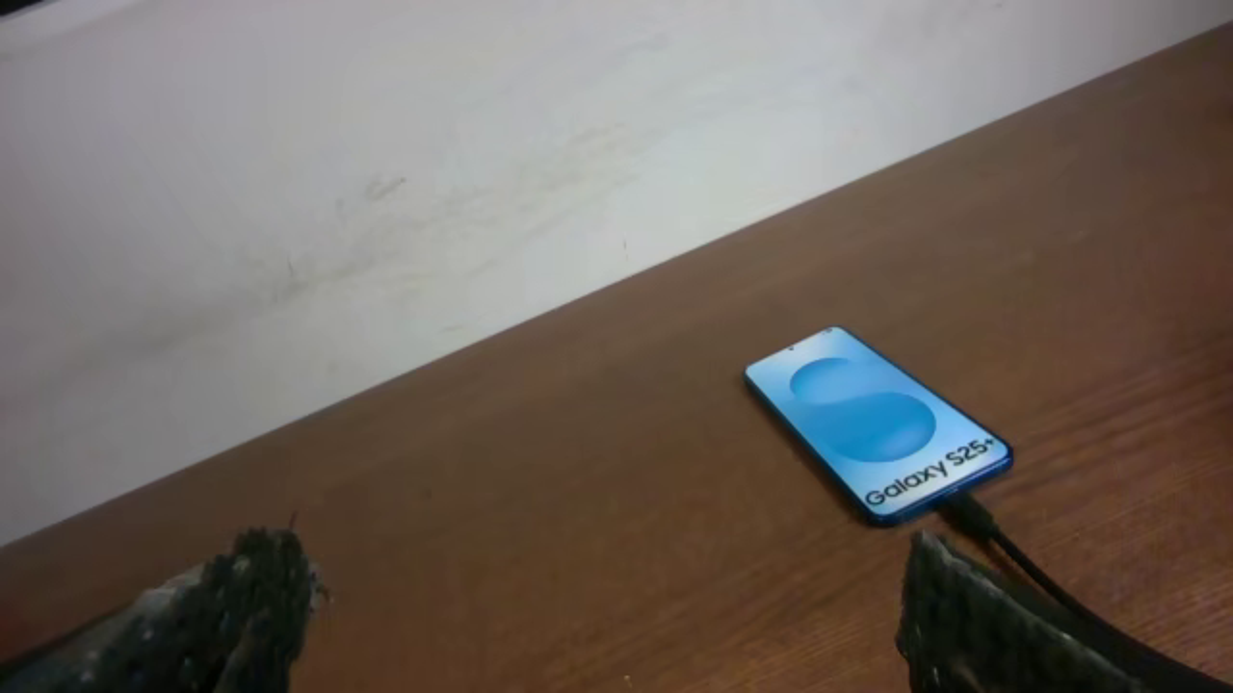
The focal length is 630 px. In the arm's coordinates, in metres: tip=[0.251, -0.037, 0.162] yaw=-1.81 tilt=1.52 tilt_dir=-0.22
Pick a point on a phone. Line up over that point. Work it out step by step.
Phone: pixel (906, 451)
Going straight down, the gripper lands: below the picture
Gap right in the picture: about 0.094 m
Gap up in the picture: about 0.183 m
Picture right, in the arm's axes = (cos(yaw), sin(yaw)) = (cos(-1.81), sin(-1.81)) = (-0.237, -0.972)
Picture up, in the arm's axes = (-sin(yaw), cos(yaw)) = (0.972, -0.237)
Move = gap right * picture right + gap up * picture up = 0.094 * (-0.237, -0.972) + 0.183 * (0.972, -0.237) = (0.156, -0.135) m
New position = tip + move = (0.251, -0.037) + (0.156, -0.135) = (0.407, -0.172) m
Distance to move = sqrt(0.156^2 + (-0.135)^2) = 0.206 m
Lined up before the move (within 0.02 m)? 0.206 >= 0.02, so no
